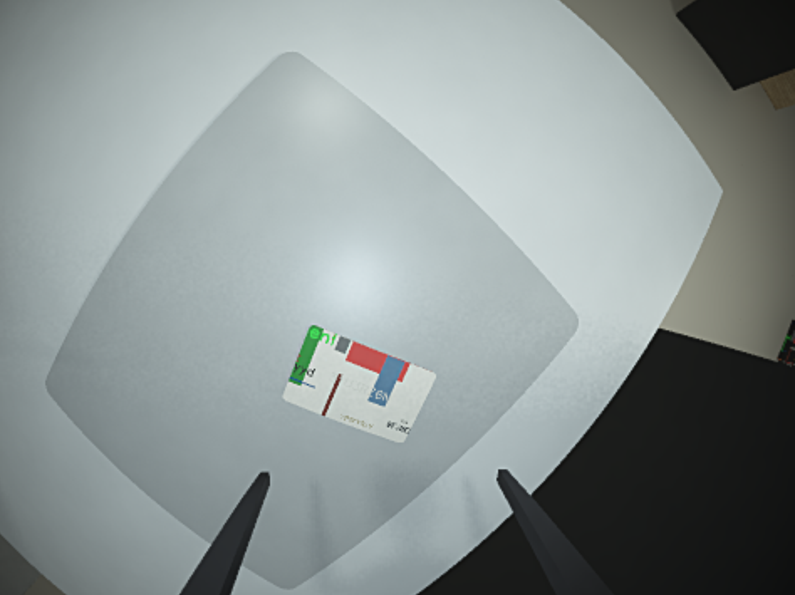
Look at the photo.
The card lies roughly 10 cm from the fingertips.
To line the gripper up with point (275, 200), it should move 6 cm left and 12 cm up.
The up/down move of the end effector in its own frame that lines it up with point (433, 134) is 16 cm up.
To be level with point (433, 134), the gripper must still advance 11 cm.
